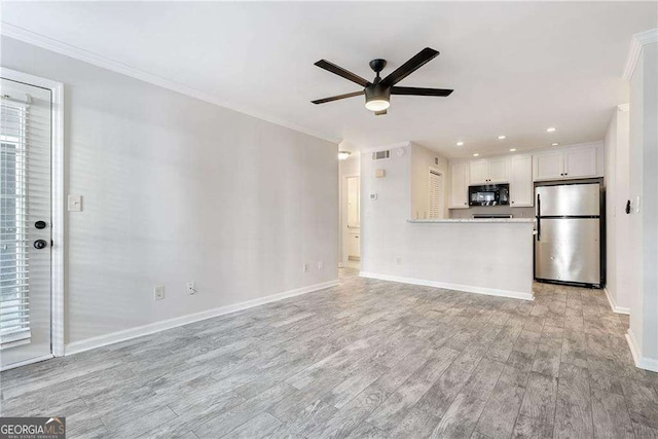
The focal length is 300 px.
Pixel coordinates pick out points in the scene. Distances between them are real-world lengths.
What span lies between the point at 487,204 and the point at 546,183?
104cm

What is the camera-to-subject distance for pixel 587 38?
220cm

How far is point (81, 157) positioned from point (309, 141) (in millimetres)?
2763

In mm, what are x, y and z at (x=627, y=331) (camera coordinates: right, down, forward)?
(2836, 1064, 2857)

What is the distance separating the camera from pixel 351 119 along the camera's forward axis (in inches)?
159

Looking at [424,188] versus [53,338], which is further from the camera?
[424,188]

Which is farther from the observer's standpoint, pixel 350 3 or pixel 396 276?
pixel 396 276

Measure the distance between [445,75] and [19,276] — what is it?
12.5 feet

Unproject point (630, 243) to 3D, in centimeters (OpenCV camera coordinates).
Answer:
(263, 21, 262)

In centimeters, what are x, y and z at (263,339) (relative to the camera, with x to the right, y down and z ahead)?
(-58, 108, 269)

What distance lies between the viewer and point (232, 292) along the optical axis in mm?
3494

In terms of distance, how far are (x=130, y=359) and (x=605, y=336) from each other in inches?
162

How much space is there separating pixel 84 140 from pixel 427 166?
16.5ft

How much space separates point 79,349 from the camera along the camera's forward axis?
241 centimetres

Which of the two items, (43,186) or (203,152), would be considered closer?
(43,186)

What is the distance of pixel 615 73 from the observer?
2.71 m

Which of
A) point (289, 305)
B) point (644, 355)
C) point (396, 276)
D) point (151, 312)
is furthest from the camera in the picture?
point (396, 276)

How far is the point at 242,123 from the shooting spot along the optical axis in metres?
3.58

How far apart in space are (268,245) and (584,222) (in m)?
4.95

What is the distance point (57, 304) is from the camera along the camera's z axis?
231cm

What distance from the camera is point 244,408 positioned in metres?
1.72

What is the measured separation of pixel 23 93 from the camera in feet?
7.18

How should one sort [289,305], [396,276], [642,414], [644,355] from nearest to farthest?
[642,414] < [644,355] < [289,305] < [396,276]
